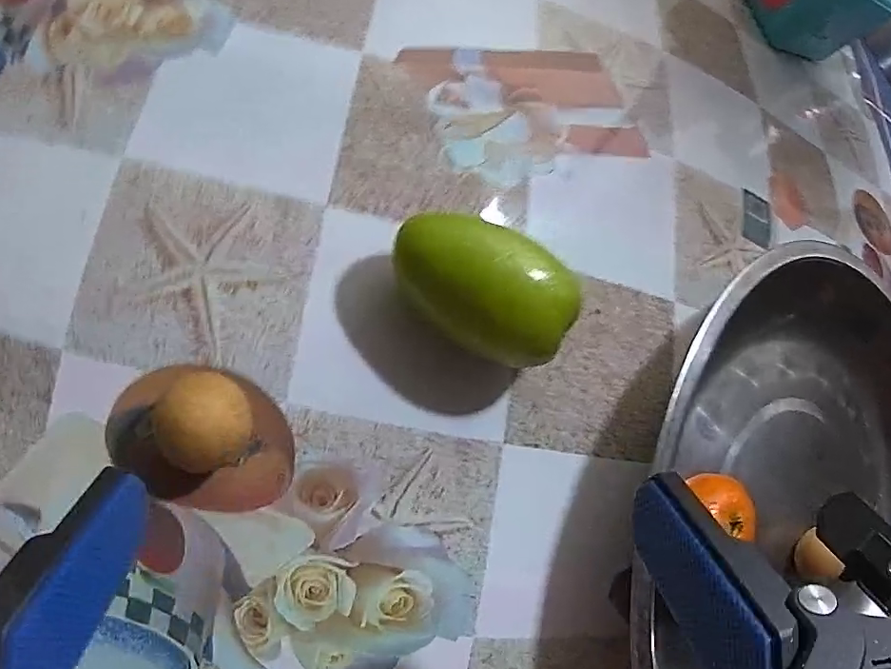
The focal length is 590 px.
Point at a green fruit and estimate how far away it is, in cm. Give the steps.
Position in the image: (488, 285)
Opposite edges: (397, 234), (565, 333)
Size in pixels = √((565 − 397)² + (333 − 234)²) = 195 px
Actual size ≈ 5.3 cm
Depth = focal length × actual size / size in pixels = 590 × 5.3 / 195 = 16.0 cm
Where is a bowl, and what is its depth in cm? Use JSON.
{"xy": [804, 393], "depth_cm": 21.4}
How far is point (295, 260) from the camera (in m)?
0.173
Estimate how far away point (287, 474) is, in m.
0.158
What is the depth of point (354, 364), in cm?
17.0
